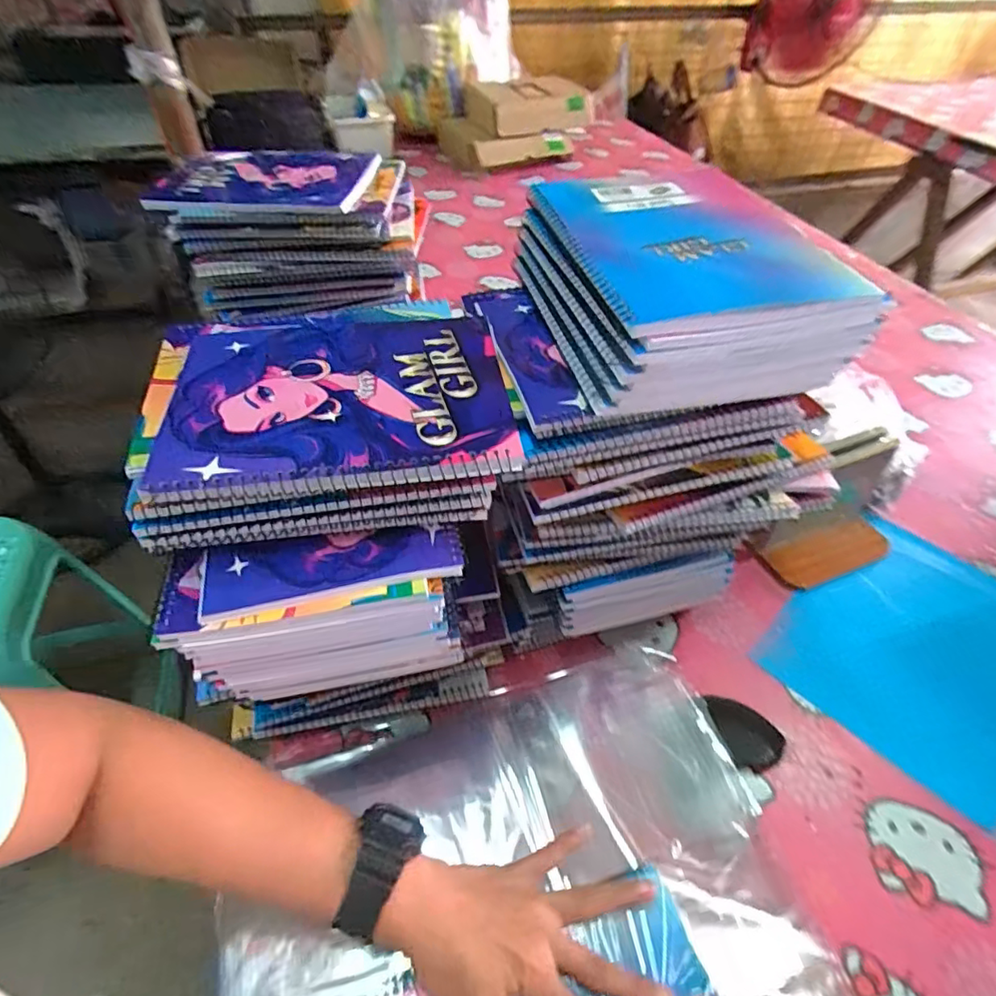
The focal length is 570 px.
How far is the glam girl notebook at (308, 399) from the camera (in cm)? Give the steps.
Edge pixels: (137, 482), (519, 434)
Real size ≈ 23.9 cm
Apparent size = √((519 - 137)² + (482 - 434)²) = 385 px
Distance = focal length × real size / apparent size = 570 × 23.9 / 385 = 35.4 cm
